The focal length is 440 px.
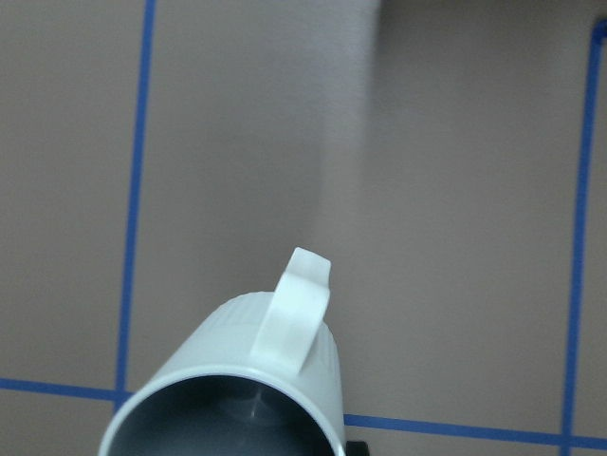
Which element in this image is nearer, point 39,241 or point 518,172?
point 518,172

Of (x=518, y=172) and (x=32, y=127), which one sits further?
(x=32, y=127)

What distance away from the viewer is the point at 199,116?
398 millimetres

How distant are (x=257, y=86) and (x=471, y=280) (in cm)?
25.7

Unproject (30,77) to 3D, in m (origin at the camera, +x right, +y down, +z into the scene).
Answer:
(-0.256, -0.139, 0.408)

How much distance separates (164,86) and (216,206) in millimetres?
119

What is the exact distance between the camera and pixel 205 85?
1.306ft

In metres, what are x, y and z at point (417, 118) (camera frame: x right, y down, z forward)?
(0.100, -0.095, 0.387)

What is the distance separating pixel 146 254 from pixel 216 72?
0.177 m

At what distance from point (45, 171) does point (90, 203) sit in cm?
5.2

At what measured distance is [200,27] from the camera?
1.307 feet

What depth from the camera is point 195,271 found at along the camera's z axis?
39.8 cm

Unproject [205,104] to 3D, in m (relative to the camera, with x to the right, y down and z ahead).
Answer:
(-0.090, -0.111, 0.398)

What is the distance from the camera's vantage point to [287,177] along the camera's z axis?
0.394 m

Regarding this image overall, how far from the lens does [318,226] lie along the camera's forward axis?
0.392 metres

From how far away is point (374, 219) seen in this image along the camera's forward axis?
389 mm

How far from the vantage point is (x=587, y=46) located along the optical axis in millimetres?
378

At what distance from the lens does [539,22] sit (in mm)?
381

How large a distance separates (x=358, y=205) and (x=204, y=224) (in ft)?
0.461

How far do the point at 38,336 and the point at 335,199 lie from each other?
0.995ft

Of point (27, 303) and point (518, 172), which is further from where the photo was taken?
point (27, 303)
